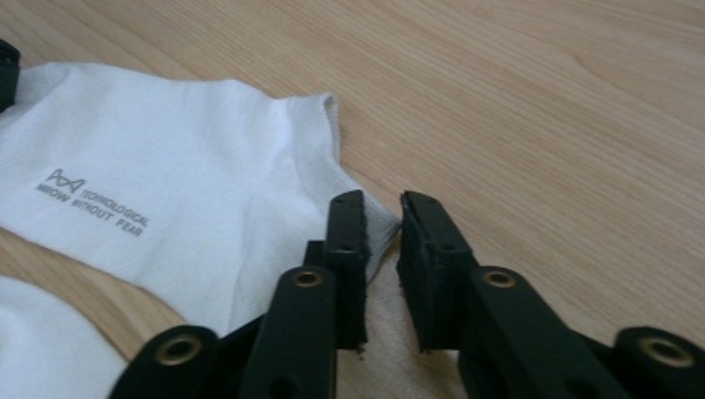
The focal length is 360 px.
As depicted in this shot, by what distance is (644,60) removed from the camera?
14.0cm

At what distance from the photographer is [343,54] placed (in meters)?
0.157

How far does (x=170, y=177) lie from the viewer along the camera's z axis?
128 millimetres

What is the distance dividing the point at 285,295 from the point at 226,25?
0.157 m

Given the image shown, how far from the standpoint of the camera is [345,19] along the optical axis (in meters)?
0.169

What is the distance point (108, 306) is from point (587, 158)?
161 millimetres

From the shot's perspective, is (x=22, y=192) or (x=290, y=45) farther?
(x=290, y=45)

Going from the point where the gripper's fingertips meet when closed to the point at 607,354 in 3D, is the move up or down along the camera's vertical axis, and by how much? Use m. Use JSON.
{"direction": "down", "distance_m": 0.019}

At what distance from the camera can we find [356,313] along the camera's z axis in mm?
76

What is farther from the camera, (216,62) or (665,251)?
(216,62)

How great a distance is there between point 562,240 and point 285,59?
129 mm

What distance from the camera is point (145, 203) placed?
124mm

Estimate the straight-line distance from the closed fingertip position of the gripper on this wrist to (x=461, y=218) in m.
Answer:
0.026

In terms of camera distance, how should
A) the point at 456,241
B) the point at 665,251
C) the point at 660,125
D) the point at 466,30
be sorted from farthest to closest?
1. the point at 466,30
2. the point at 660,125
3. the point at 665,251
4. the point at 456,241

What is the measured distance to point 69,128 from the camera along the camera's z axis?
0.460 ft

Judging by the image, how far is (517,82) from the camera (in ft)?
0.460

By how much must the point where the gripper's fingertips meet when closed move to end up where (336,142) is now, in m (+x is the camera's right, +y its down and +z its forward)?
(-0.014, -0.027, 0.017)

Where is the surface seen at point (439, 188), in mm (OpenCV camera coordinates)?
(29, -3, 120)

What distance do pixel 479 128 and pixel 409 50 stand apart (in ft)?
0.163

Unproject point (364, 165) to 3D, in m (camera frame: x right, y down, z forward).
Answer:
(0.005, -0.012, 0.127)

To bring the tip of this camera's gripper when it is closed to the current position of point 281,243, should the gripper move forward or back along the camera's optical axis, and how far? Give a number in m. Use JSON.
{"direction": "back", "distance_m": 0.019}

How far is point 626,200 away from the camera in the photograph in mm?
112

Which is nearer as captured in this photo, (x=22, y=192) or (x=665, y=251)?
(x=665, y=251)

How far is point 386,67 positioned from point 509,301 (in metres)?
0.115

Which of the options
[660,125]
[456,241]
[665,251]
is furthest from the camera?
[660,125]

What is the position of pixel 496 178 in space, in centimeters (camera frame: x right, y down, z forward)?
(4.8, -0.7, 12.0)

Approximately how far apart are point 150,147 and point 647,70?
19.2cm
